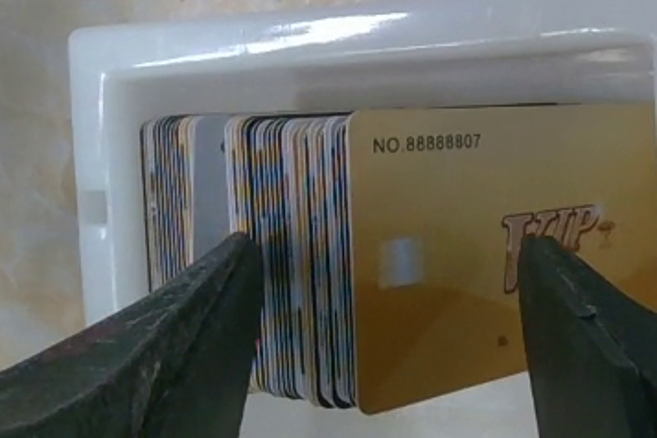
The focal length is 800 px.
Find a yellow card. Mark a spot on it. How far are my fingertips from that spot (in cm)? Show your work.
Where the fingertips would meet: at (393, 248), depth ≈ 14.9 cm
Yellow card: at (470, 177), depth ≈ 15.1 cm
Forward = object depth − fingertip depth = 15.1 − 14.9 = 0.2 cm
Right of the fingertips ≈ 1.4 cm
Down from the fingertips ≈ -1.3 cm
Distance = √(forward² + right² + down²) = √(0.2² + 1.4² + (-1.3)²) = 1.9 cm
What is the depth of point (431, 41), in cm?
13.2
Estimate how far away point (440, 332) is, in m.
0.148
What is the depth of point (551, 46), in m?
0.126
